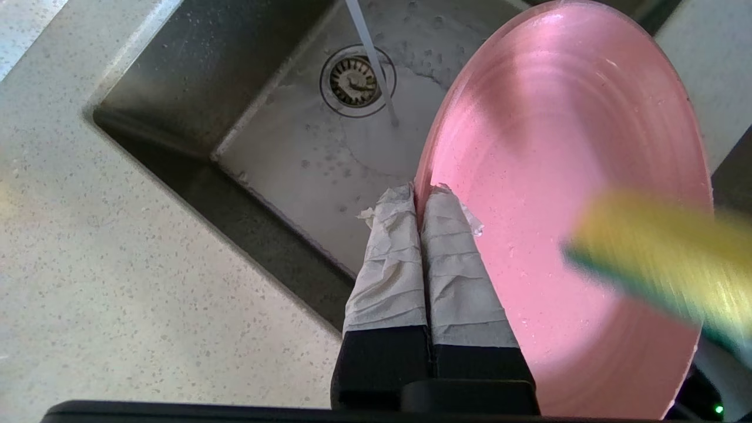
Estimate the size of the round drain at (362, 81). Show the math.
True size ≈ 12.7 cm
Endpoints: (320, 81), (395, 81)
Size in pixels = 395 − 320 = 75 px
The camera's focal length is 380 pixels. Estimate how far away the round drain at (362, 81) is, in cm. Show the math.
Distance = focal length × true size ÷ size in pixels = 380 × 12.7 ÷ 75 = 64.3 cm
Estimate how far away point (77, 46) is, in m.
0.40
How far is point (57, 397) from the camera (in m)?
0.35
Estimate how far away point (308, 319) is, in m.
0.34
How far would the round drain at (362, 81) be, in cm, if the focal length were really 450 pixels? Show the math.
Distance = focal length × true size ÷ size in pixels = 450 × 12.7 ÷ 75 = 76.2 cm
